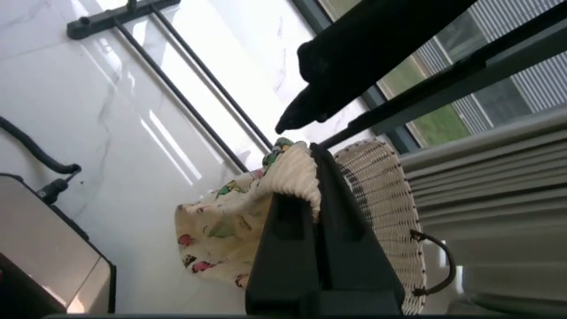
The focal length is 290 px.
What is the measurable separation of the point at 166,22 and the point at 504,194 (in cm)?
132.3

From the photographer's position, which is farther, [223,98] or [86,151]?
[223,98]

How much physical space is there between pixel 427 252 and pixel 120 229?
4.093 ft

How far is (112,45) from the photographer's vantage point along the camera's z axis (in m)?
0.848

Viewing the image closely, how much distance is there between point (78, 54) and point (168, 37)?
0.280 meters

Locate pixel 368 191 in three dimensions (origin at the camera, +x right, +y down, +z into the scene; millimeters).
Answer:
(244, 91, 804)

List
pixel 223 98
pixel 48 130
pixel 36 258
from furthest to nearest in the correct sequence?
pixel 223 98 > pixel 48 130 > pixel 36 258

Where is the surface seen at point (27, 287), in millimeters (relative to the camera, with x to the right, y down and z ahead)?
(-450, 227, 500)

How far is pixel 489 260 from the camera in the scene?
1180mm

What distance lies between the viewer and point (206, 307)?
766 mm

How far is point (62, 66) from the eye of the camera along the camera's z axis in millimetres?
758

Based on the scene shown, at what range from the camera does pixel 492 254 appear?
1.166 m

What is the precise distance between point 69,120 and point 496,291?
5.526 feet

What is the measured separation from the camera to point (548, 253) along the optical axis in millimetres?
1039

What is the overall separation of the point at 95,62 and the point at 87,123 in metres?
0.191

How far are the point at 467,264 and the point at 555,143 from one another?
25.08 inches

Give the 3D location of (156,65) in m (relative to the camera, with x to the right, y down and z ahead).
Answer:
(-0.395, -0.296, 0.896)

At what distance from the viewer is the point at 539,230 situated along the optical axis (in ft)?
3.305

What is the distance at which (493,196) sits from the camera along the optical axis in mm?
1037

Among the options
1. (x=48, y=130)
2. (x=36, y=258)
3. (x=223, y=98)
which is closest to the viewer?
(x=36, y=258)

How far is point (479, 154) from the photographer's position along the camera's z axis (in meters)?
1.017

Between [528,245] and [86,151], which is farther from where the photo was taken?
[528,245]

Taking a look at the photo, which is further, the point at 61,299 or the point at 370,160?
the point at 370,160
